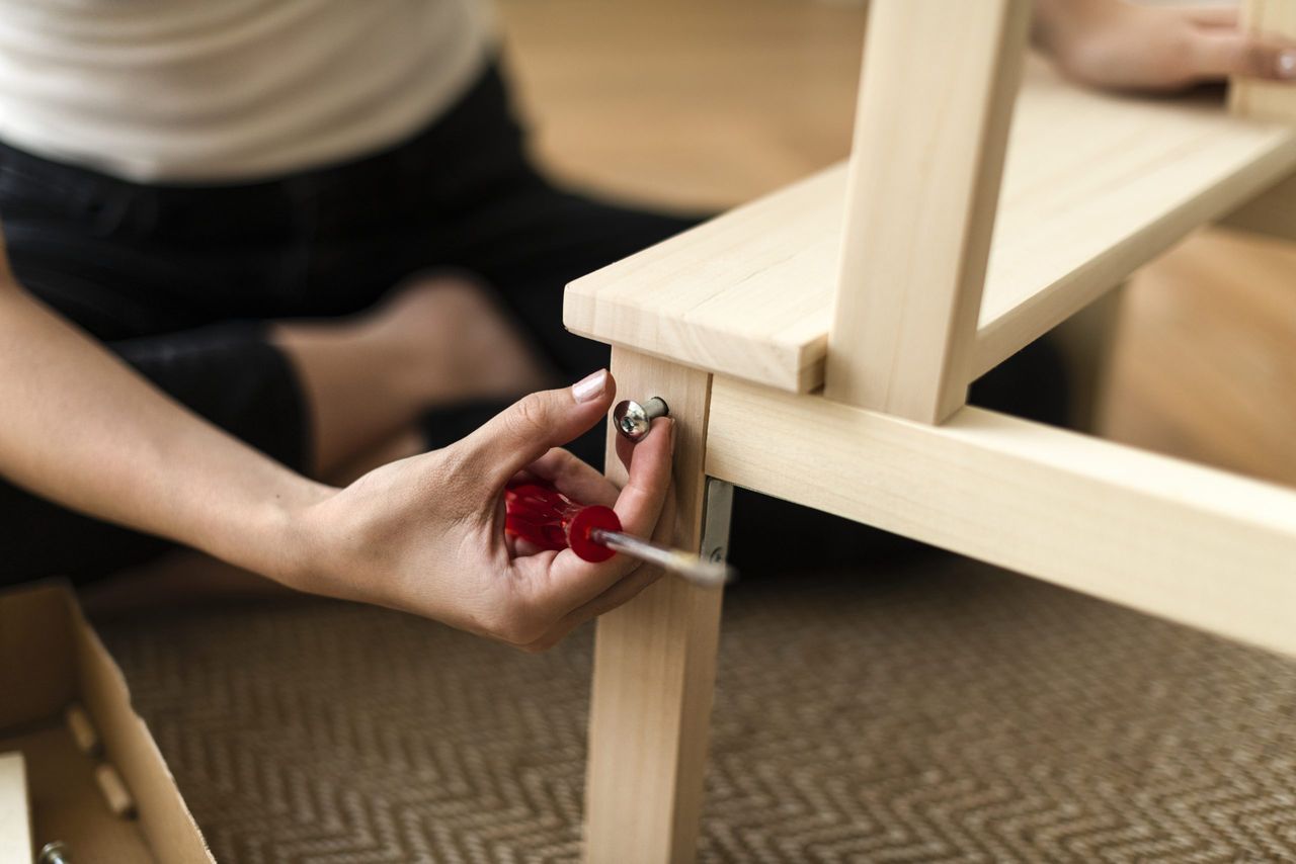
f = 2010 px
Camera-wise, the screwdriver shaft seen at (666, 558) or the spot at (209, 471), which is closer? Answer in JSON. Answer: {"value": "screwdriver shaft seen at (666, 558)"}
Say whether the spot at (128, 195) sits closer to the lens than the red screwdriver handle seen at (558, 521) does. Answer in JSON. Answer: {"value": false}
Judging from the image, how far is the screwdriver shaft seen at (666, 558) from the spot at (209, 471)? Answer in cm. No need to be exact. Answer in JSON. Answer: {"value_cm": 23}
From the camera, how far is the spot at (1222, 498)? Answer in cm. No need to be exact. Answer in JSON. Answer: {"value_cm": 68}
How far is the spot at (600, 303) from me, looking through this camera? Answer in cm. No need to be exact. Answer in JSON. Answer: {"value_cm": 75}
